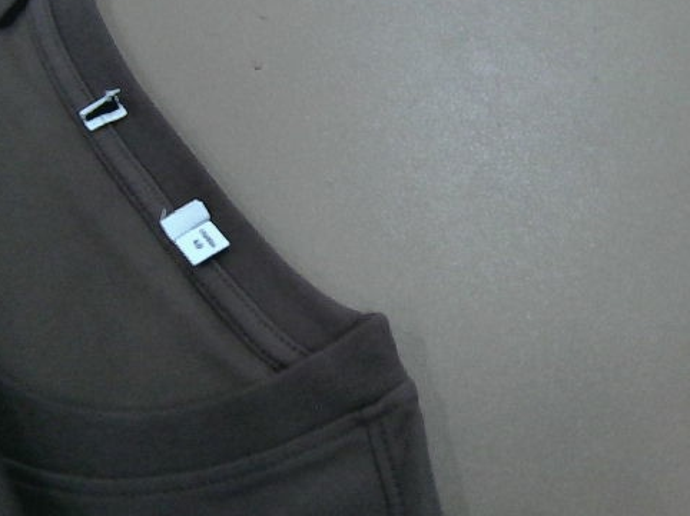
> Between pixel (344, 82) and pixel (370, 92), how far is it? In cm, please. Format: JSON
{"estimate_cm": 0.9}
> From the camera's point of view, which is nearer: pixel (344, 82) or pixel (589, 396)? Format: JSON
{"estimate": "pixel (589, 396)"}
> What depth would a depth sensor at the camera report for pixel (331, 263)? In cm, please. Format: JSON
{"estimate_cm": 19.1}
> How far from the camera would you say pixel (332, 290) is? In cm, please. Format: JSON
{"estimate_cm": 18.8}
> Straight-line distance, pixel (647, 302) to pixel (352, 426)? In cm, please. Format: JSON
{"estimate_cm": 8.7}
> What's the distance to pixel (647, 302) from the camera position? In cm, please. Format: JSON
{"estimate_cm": 18.2}
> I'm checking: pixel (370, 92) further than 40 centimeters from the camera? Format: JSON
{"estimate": false}
